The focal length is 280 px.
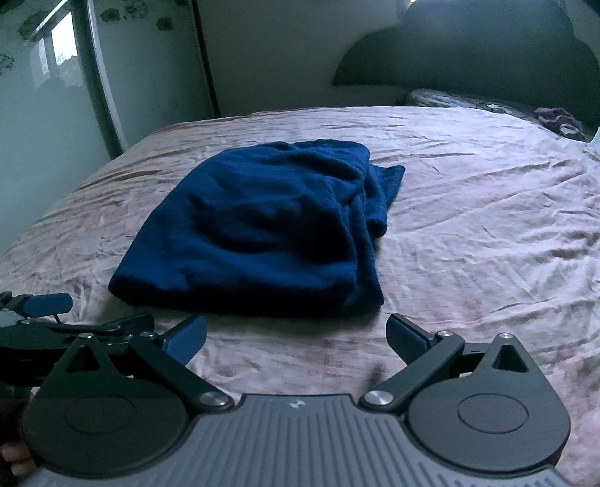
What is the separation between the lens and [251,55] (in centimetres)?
125.0

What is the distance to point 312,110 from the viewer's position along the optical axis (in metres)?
0.661

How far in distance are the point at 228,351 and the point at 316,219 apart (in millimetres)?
112

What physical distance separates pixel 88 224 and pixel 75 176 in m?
0.666

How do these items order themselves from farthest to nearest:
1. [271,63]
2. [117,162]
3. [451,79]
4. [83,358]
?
[271,63], [451,79], [117,162], [83,358]

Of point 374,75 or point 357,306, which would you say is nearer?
point 357,306

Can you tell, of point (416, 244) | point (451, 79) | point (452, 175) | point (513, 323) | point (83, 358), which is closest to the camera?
point (83, 358)

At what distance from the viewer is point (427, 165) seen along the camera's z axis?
327mm

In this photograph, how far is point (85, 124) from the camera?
731 mm

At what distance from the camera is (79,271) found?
0.817 ft

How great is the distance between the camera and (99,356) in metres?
0.064

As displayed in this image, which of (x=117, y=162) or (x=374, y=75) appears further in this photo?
(x=374, y=75)

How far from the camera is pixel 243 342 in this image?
168mm

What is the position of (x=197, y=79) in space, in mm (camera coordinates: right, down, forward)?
(-567, -977, 1289)

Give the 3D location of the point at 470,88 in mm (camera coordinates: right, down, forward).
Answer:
(886, -840, 1048)

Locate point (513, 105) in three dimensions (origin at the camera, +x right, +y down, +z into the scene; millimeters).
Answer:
(977, -663, 851)

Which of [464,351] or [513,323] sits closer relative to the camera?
[464,351]

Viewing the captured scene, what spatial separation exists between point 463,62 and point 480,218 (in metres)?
1.351

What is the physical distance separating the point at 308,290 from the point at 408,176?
0.217 meters

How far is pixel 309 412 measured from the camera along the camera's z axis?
5.3 cm

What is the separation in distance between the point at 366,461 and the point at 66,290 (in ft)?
1.070

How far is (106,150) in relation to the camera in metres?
0.859
